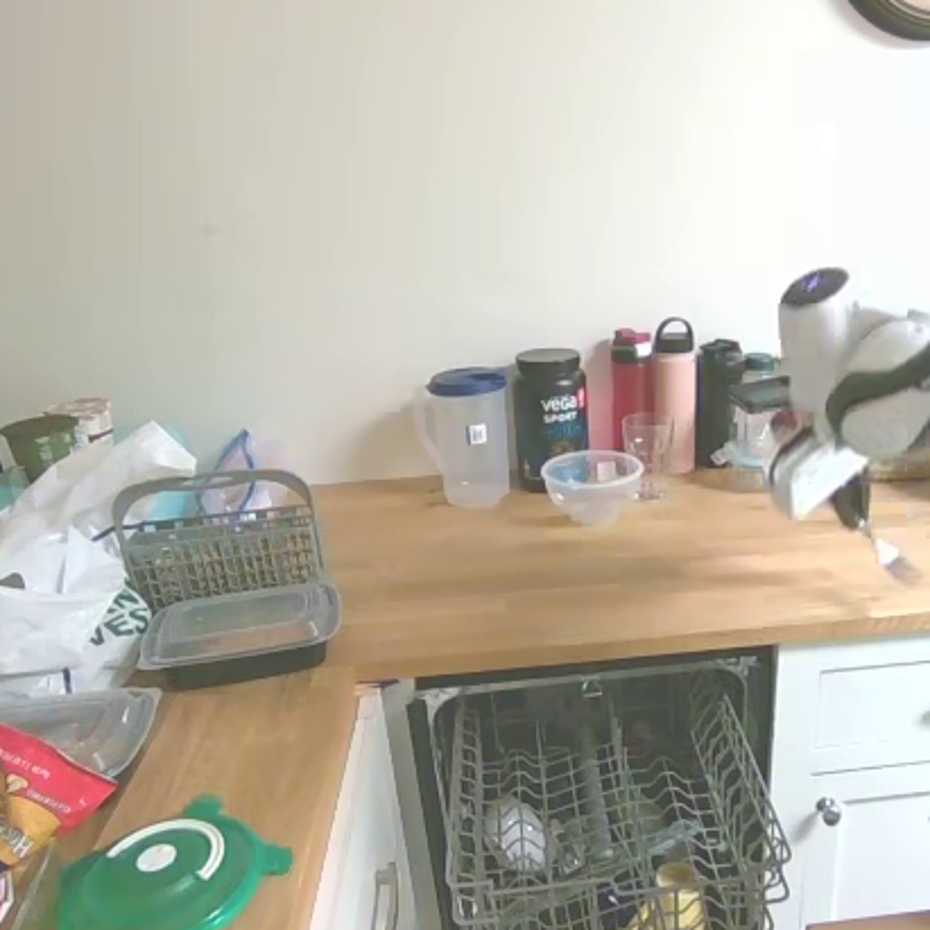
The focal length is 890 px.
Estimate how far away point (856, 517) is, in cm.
110.5
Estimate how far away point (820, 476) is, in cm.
101.5
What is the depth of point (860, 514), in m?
1.108
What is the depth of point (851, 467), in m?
1.040
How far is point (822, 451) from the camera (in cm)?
99.6
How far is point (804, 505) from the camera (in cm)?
102.2
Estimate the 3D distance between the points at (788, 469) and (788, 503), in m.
0.046
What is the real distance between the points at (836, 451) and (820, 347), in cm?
15.9
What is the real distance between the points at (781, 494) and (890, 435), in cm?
20.7
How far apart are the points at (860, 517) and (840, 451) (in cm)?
13.1
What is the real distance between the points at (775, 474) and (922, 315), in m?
0.225
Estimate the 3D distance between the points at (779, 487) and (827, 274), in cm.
23.9
